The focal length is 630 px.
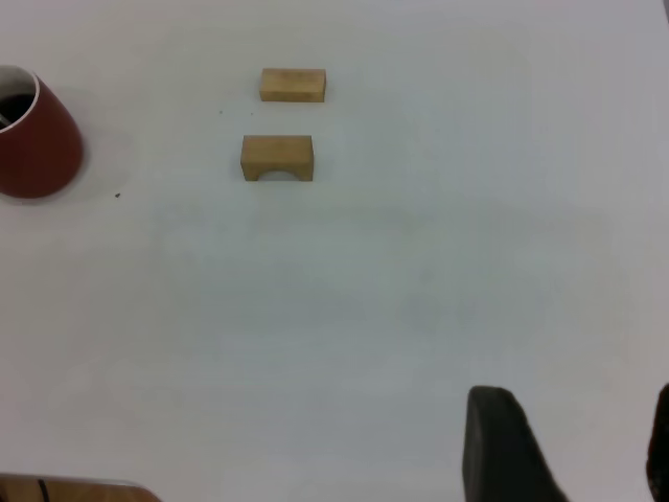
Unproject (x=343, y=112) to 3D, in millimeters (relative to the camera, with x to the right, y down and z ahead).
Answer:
(14, -139, 613)

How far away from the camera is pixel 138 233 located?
0.552 m

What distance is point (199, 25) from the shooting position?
0.671 metres

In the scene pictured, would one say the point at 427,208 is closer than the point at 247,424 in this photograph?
No

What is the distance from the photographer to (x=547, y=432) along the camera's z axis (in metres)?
0.468

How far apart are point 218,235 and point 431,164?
7.98 inches

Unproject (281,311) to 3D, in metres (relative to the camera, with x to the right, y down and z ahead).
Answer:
(-0.038, 0.045, 0.516)

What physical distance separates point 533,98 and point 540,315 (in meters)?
0.228

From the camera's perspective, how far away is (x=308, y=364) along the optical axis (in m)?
0.494

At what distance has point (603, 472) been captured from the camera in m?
0.454

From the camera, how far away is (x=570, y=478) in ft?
1.484

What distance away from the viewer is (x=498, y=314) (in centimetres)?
51.2

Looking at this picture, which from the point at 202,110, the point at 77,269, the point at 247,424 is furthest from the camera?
the point at 202,110

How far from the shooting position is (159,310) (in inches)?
20.40

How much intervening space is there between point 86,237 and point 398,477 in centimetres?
32.6

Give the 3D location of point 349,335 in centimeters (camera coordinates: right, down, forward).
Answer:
(1.7, 6.3, 50.5)

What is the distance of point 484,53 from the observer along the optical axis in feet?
2.120

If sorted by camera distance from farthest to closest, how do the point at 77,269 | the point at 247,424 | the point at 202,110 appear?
1. the point at 202,110
2. the point at 77,269
3. the point at 247,424

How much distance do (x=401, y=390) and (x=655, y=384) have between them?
191 millimetres

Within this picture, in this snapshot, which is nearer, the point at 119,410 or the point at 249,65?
the point at 119,410

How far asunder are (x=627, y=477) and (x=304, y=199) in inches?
13.05

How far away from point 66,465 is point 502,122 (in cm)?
47.0

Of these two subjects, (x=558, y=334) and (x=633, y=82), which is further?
(x=633, y=82)
